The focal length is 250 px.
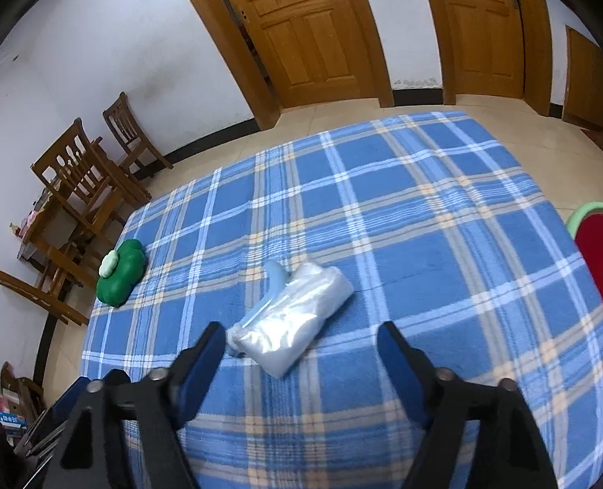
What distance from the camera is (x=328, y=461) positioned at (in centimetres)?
9.5

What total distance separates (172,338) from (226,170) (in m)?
0.228

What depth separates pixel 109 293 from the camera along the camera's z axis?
22.0cm

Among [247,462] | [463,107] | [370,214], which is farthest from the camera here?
[463,107]

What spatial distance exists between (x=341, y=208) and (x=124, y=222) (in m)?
1.926

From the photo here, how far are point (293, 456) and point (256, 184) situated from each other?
255 millimetres

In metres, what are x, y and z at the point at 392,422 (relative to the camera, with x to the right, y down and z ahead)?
(0.049, 0.093, 0.099)

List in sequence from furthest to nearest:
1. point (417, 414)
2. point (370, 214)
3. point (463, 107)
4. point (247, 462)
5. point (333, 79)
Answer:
point (333, 79) > point (463, 107) > point (370, 214) > point (247, 462) > point (417, 414)

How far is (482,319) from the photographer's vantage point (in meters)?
0.112

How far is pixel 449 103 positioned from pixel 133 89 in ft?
7.807

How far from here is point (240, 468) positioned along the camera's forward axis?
0.336 feet

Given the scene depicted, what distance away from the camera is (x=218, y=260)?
0.707 ft

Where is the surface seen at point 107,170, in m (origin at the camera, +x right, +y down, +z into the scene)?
(-1.157, -0.466, 1.085)

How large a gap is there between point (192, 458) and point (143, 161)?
261.3cm

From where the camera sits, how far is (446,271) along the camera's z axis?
13.9cm

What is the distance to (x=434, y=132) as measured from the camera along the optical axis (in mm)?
228

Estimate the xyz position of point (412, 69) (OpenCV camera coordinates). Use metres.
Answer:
(0.687, -1.108, 1.130)

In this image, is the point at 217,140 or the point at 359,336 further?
the point at 217,140

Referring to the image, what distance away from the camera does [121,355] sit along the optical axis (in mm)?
189

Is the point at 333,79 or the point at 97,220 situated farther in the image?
the point at 333,79

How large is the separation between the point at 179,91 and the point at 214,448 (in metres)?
2.053

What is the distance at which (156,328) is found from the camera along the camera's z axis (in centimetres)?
19.3

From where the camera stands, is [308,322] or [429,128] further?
[429,128]
